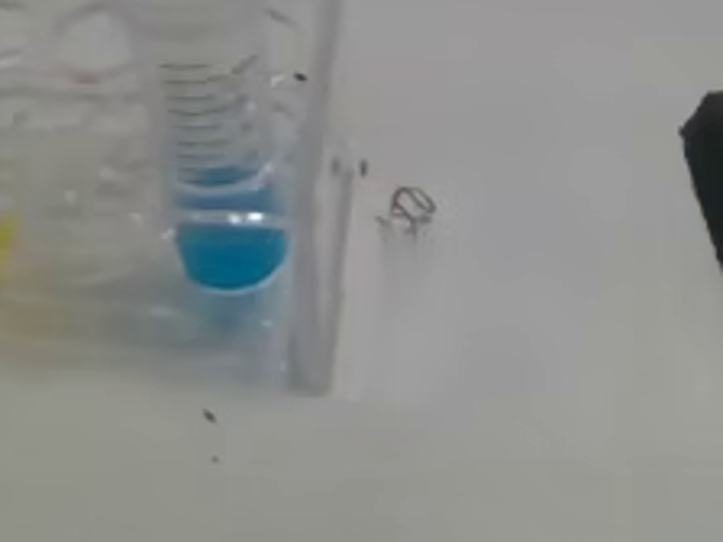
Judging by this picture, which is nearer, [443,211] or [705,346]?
[705,346]

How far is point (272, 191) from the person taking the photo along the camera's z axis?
9.98 inches

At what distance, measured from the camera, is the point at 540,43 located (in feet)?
1.207

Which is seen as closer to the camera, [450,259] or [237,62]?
[237,62]

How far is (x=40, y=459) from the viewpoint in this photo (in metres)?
0.263

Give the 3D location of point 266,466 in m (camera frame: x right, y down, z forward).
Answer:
(-0.025, 0.048, 0.268)

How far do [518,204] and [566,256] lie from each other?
0.022 meters

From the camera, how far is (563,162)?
335 millimetres

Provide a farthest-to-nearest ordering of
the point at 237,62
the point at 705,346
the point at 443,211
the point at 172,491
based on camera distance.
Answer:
the point at 443,211 → the point at 705,346 → the point at 172,491 → the point at 237,62

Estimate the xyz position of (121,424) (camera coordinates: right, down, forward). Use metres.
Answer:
(-0.063, 0.039, 0.271)

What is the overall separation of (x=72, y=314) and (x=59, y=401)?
27 mm

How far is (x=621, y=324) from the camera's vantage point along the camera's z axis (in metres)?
0.300

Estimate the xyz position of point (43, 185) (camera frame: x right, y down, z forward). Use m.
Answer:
(-0.082, -0.022, 0.260)

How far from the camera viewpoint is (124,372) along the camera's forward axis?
0.280 metres

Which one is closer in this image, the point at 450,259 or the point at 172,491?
the point at 172,491

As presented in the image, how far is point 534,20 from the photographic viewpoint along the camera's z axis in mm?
375

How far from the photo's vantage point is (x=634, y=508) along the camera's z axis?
0.268m

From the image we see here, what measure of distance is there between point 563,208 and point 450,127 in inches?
1.77

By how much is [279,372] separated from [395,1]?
0.161 metres

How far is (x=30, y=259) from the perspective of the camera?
0.901 feet

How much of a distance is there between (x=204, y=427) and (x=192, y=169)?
72 mm

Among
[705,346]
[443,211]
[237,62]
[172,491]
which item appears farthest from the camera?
[443,211]

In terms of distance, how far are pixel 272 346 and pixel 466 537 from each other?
0.226 feet
